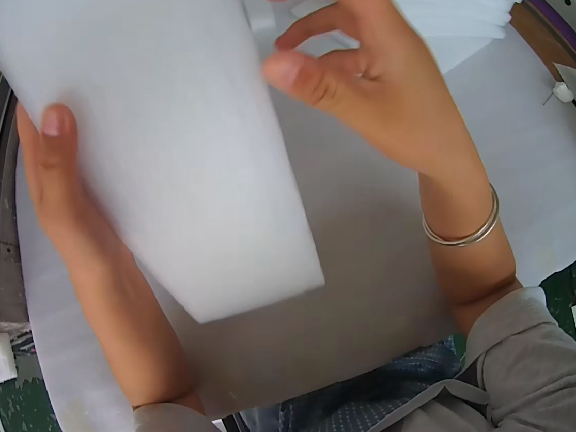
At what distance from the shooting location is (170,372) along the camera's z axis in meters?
0.257

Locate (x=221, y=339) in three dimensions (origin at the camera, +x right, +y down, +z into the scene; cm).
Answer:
(-7.1, 12.8, 31.0)

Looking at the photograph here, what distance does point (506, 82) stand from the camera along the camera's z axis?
1.299 ft

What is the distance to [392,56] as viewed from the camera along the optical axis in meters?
0.117

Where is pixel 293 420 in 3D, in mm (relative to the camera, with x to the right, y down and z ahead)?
(6, 284, 378)

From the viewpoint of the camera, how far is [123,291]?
0.184 metres

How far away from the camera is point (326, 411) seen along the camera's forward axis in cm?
35.5

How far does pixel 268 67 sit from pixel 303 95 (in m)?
0.018

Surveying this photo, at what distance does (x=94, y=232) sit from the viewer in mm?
138

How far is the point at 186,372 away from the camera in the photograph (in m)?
0.289

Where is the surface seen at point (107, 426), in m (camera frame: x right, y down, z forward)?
(-0.266, 0.291, 0.326)

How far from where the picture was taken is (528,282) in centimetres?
31.7

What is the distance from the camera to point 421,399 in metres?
0.216
